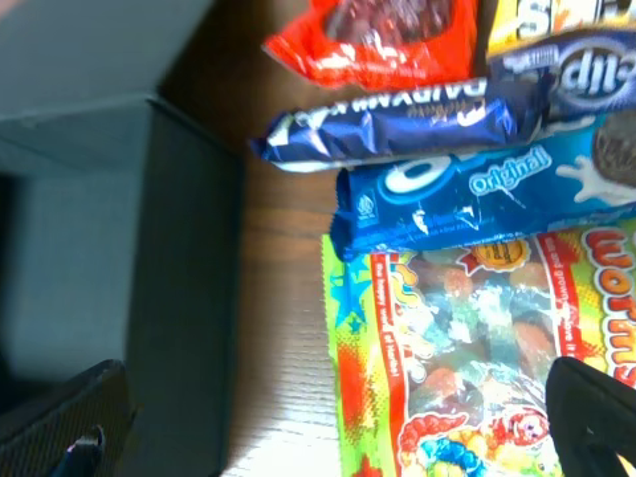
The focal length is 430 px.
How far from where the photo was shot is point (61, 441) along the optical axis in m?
0.077

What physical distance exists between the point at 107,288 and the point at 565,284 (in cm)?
26.0

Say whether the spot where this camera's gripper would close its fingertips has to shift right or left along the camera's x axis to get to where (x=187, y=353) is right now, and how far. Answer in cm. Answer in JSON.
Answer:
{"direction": "left", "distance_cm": 6.4}

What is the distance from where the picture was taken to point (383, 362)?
0.196m

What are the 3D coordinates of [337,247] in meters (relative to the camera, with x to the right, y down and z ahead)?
(0.009, 0.004, 0.199)

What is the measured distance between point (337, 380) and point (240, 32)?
21.9cm

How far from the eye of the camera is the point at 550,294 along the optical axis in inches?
7.13

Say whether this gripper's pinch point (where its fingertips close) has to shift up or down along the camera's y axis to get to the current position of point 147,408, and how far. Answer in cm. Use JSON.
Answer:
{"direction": "down", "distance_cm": 3.4}

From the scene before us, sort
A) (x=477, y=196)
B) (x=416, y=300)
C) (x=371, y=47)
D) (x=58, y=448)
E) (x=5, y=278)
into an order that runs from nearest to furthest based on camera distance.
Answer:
(x=58, y=448) < (x=477, y=196) < (x=416, y=300) < (x=371, y=47) < (x=5, y=278)

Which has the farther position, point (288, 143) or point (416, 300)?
point (288, 143)

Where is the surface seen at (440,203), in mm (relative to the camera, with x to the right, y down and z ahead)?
(52, -15, 179)

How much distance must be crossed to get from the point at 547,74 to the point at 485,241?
0.083 meters

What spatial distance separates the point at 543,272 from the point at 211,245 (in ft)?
0.527

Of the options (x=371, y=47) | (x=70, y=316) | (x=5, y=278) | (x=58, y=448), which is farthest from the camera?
(x=5, y=278)

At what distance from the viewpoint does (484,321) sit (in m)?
0.185

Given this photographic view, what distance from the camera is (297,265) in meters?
0.237

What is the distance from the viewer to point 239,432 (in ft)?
0.766

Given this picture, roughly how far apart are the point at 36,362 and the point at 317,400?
7.81 inches

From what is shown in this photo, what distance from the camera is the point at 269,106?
0.259 m

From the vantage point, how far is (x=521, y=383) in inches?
6.96

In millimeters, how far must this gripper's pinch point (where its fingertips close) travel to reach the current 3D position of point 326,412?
135

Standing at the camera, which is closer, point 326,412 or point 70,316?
point 326,412

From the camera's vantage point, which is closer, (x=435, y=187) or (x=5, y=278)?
(x=435, y=187)

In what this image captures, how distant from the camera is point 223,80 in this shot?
274mm

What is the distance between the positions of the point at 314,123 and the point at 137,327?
0.405 feet

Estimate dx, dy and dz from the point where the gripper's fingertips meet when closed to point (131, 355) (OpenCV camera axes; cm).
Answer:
(-7.5, 1.1, 7.3)

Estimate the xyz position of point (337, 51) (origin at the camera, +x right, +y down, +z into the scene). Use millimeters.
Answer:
(10, -96, 220)
